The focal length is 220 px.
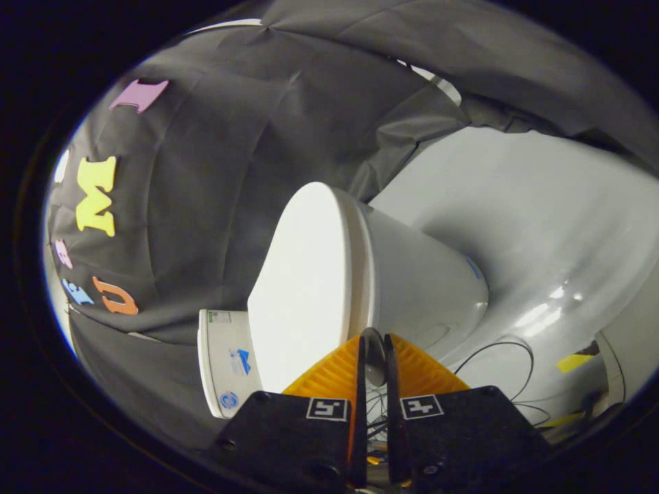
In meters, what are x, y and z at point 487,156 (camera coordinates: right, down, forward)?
(0.434, -0.311, 0.463)

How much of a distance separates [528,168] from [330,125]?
2.287 feet

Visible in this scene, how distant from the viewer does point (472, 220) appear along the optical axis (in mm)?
474

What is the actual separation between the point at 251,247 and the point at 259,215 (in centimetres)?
20.3

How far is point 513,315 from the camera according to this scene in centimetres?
30.7

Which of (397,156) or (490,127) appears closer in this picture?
(490,127)

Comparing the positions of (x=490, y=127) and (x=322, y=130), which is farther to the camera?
(x=322, y=130)

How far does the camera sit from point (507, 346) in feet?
0.951

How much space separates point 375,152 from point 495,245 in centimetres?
68.5

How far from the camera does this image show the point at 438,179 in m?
0.616

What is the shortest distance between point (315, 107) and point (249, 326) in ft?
2.776

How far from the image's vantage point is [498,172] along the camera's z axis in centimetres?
42.4

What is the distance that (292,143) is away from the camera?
0.768 meters

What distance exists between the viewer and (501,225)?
0.395 meters

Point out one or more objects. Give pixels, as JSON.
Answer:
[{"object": "toilet bowl", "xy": [423, 282]}, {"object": "toilet lid", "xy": [303, 288]}]

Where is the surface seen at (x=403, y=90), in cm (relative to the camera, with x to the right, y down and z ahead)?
(21.8, -63.7, 55.1)

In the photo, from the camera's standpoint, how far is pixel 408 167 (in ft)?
2.562

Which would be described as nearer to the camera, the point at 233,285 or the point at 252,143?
the point at 252,143
